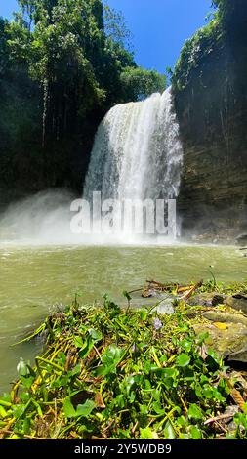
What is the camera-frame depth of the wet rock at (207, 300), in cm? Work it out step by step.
Edges: (189, 300), (225, 298)
Physical span parallel to the image plane: about 35.3 cm
Span in pixels = sqrt((225 - 189)^2 + (300 - 298)^2) = 36 px
Focal length: about 280 px
Depth = focal length * physical span / span in pixels = 280 * 35.3 / 36 = 274.6 cm
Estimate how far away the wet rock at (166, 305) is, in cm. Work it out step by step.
Edges: (156, 308), (174, 308)
Physical span parallel to the image plane: about 15.3 cm
Span in pixels = 174 - 156 = 18 px
Depth = focal length * physical span / span in pixels = 280 * 15.3 / 18 = 238.0 cm
